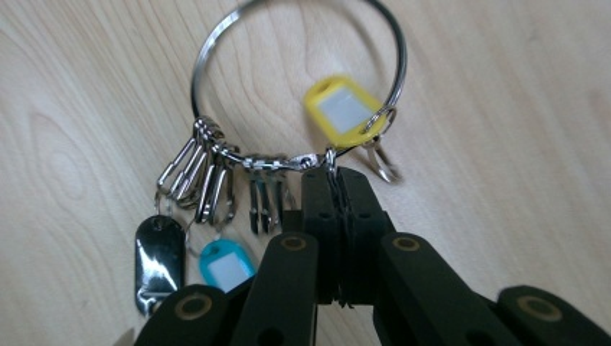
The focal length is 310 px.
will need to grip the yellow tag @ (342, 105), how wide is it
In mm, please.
26 millimetres wide.

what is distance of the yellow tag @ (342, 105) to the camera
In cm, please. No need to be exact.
14 centimetres, roughly.

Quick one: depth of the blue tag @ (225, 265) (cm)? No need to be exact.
It's roughly 13 centimetres from the lens.

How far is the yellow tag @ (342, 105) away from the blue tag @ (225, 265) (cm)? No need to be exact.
Estimated: 8 centimetres.

